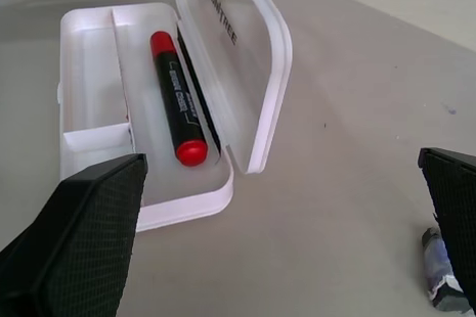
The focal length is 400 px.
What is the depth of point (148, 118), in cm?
25.6
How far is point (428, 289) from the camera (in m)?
0.189
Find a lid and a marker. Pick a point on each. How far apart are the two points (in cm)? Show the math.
Lid: at (234, 31), depth: about 20.2 cm
Marker: at (189, 143), depth: about 22.0 cm
Difference across the image: about 6.2 cm
Depth difference = 22.0 - 20.2 = 1.8 cm
Distance = sqrt(difference across the image^2 + depth difference^2) = sqrt(6.2^2 + 1.8^2) = 6.5 cm
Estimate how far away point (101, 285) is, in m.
0.072
